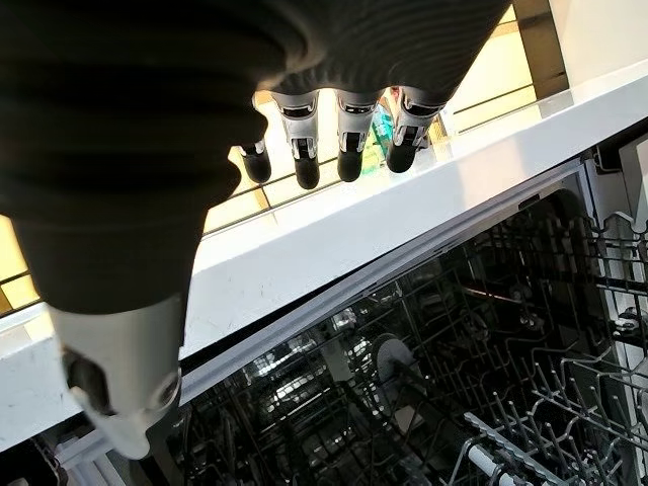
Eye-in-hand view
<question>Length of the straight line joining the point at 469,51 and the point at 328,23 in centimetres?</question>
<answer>4.2</answer>
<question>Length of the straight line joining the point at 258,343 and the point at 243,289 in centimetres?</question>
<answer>6.4</answer>
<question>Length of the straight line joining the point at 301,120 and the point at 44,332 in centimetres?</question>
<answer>14.2</answer>
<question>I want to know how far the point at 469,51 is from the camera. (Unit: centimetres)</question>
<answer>8.1</answer>
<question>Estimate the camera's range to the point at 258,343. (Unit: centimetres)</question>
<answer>21.0</answer>
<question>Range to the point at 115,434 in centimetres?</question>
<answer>7.5</answer>
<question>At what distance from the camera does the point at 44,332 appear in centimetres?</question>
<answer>13.6</answer>
